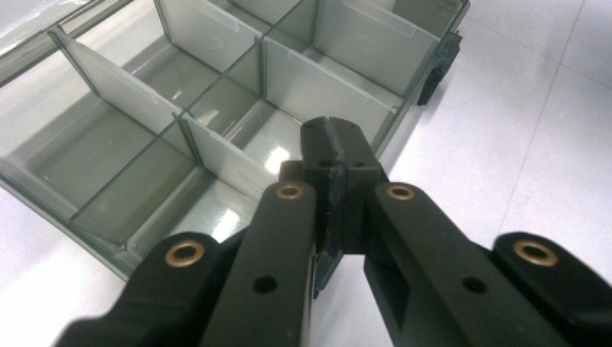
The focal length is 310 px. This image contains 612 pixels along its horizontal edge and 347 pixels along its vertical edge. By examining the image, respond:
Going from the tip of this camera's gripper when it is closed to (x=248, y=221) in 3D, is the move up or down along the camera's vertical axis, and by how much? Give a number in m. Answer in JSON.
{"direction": "down", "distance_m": 0.026}

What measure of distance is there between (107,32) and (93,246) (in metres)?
0.140

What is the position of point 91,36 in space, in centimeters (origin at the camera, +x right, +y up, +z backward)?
(-11.8, 7.6, -17.1)

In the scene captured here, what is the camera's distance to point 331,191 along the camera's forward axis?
84 mm

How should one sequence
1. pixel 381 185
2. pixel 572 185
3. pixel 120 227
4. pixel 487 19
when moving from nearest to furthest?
pixel 381 185
pixel 120 227
pixel 572 185
pixel 487 19

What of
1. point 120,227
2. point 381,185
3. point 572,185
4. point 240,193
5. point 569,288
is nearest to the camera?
point 569,288

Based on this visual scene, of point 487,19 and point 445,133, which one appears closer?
point 445,133

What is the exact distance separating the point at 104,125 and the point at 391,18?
14.5 cm

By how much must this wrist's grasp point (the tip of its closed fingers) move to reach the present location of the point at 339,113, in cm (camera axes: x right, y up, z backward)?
(1.0, 2.2, -3.1)

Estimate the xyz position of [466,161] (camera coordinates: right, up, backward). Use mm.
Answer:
(84, 7, -164)

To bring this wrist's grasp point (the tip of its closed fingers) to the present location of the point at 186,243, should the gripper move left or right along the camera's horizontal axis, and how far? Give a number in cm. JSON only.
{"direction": "left", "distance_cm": 2.8}

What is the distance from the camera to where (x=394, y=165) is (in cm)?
15.8

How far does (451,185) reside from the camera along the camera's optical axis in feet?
0.514

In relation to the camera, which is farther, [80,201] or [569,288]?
[80,201]

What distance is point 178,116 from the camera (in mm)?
110

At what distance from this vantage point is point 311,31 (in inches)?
6.66

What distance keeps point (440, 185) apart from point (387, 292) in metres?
0.099

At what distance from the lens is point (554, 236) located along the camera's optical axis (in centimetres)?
15.1

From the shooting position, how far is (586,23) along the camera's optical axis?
224mm

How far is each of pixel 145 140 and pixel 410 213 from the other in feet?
0.428

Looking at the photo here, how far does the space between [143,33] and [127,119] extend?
57 millimetres

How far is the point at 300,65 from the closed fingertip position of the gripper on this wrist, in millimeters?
45

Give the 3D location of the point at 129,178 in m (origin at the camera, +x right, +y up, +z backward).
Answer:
(-0.059, -0.002, -0.104)

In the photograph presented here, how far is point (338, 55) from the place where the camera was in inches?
6.99

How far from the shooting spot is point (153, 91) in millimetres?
112

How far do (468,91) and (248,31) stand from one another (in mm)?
132

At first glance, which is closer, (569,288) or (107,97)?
(569,288)
